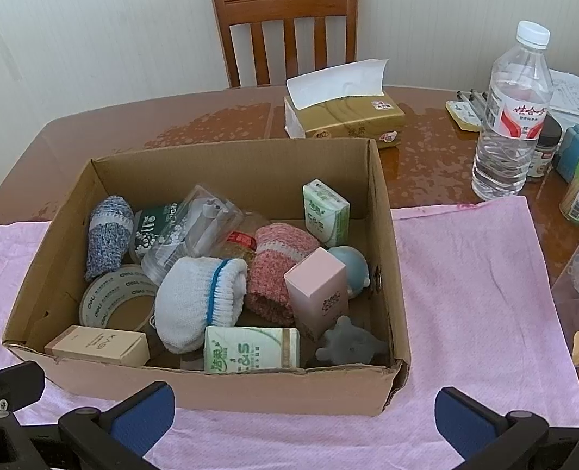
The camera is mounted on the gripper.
[request] Which object lies further away from the lens, the pink carton located at column 317, row 292 or the tape roll located at column 116, row 302?
[reply] The tape roll.
[request] Which object lies further away from the lens, the open cardboard box located at column 222, row 392 or the pink knit roll located at column 273, row 273?
[reply] The pink knit roll.
[request] Which object lies further away from the lens, the beige carton located at column 99, row 346 or the pink cloth located at column 471, row 292?
[reply] The pink cloth.
[request] Which object lies further away from the lens, the tissue box located at column 346, row 118 or the blue knit roll located at column 109, row 237?
[reply] The tissue box.
[request] Which object lies further away from the lens, the spot at column 483, row 190 or the spot at column 279, row 381?
[reply] The spot at column 483, row 190.
[request] Which object lies further away from the lens, the spot at column 101, row 317 or the spot at column 551, row 183?
[reply] The spot at column 551, row 183.
[request] please estimate depth for the spot at column 119, row 368
Measure in meters.
[reply] 0.232 m.
